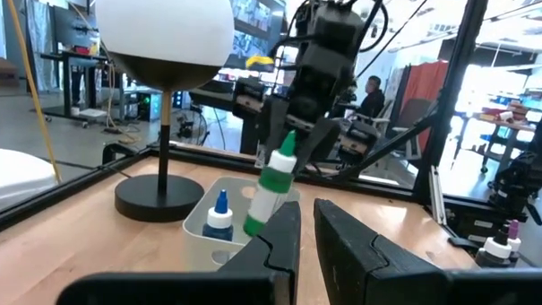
Q: How far is point [501, 115] to the blue-tipped bottle at [219, 217]?
A: I'd say 438.4 cm.
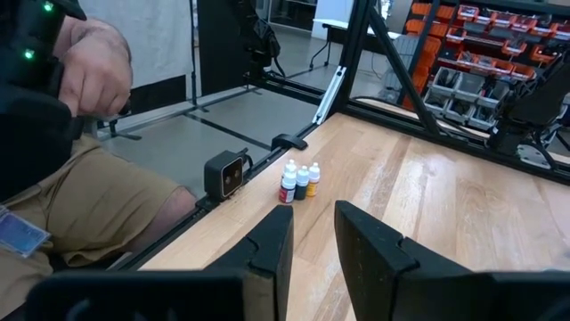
Q: How far is point [461, 26] to point [212, 97]?
A: I'd say 213.7 cm.
